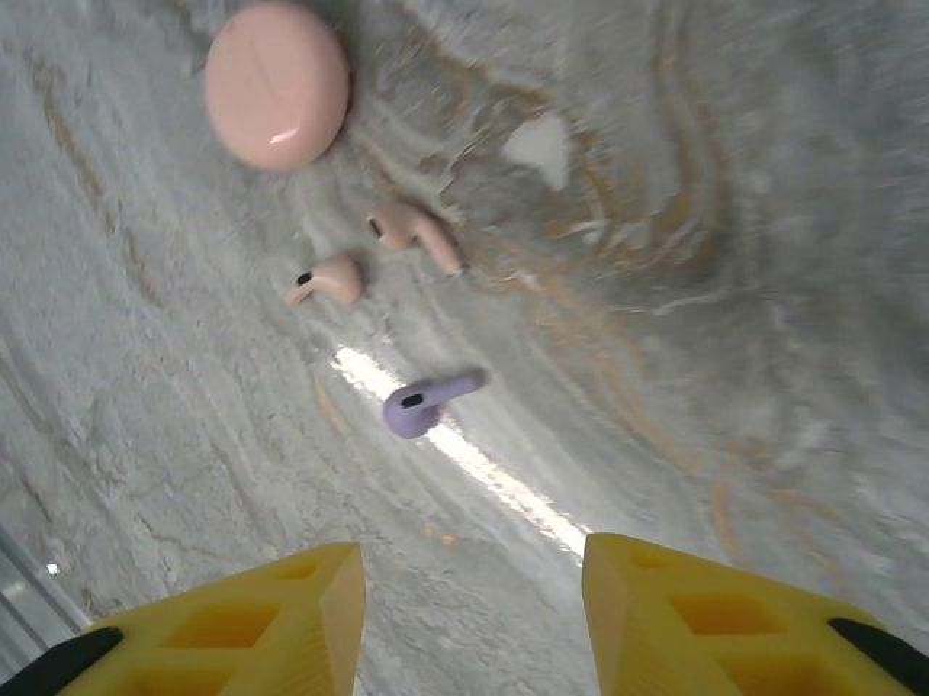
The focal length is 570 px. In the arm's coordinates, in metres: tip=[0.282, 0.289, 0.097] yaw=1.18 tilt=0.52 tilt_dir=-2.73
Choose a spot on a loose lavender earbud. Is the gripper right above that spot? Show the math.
Loose lavender earbud: at (424, 402)
Where the gripper would land: (576, 443)
Offset right in the picture ≈ -0.043 m
Offset up in the picture ≈ 0.013 m
Picture right, in the arm's axes = (cos(yaw), sin(yaw)) = (cos(1.18), sin(1.18)) = (0.381, 0.925)
Picture up, in the arm's axes = (-sin(yaw), cos(yaw)) = (-0.925, 0.381)
Move = offset right × picture right + offset up × picture up = -0.043 × (0.381, 0.925) + 0.013 × (-0.925, 0.381) = (-0.028, -0.035) m
Goal = tip + move = (0.282, 0.289) + (-0.028, -0.035) = (0.254, 0.254) m
Distance to move = √((-0.028)² + (-0.035)²) = 0.045 m
Lined up (within 0.02 m)? 0.045 ≥ 0.02, so no
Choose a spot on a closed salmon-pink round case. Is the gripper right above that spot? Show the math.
Closed salmon-pink round case: at (277, 81)
Where the gripper would land: (576, 443)
Offset right in the picture ≈ -0.081 m
Offset up in the picture ≈ 0.108 m
Picture right, in the arm's axes = (cos(yaw), sin(yaw)) = (cos(1.18), sin(1.18)) = (0.381, 0.925)
Picture up, in the arm's axes = (-sin(yaw), cos(yaw)) = (-0.925, 0.381)
Move = offset right × picture right + offset up × picture up = -0.081 × (0.381, 0.925) + 0.108 × (-0.925, 0.381) = (-0.131, -0.034) m
Goal = tip + move = (0.282, 0.289) + (-0.131, -0.034) = (0.151, 0.255) m
Distance to move = √((-0.131)² + (-0.034)²) = 0.135 m
Lined up (within 0.02 m)? 0.135 ≥ 0.02, so no
